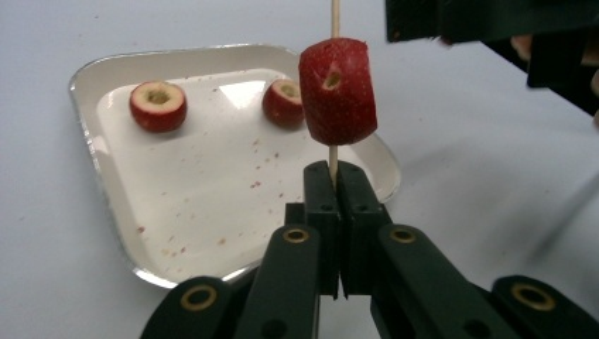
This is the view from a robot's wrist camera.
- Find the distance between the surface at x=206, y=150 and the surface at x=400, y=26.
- 11.7 centimeters
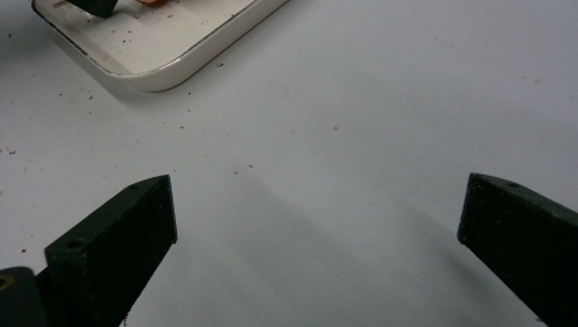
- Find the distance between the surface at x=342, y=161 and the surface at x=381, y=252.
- 4.1 centimeters
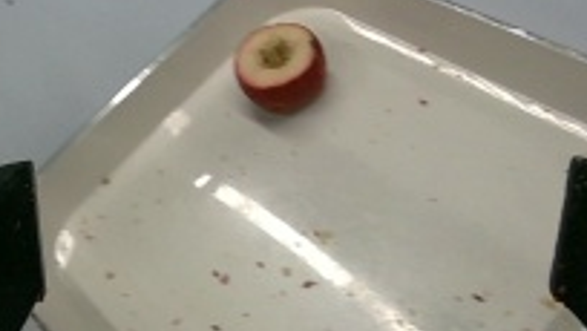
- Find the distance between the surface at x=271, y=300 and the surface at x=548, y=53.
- 10.2 centimeters
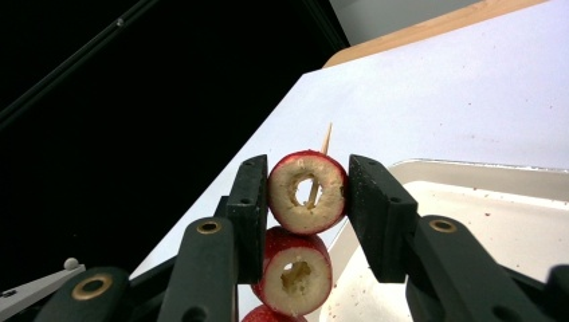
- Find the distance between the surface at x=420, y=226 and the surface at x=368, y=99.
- 31.7 centimeters
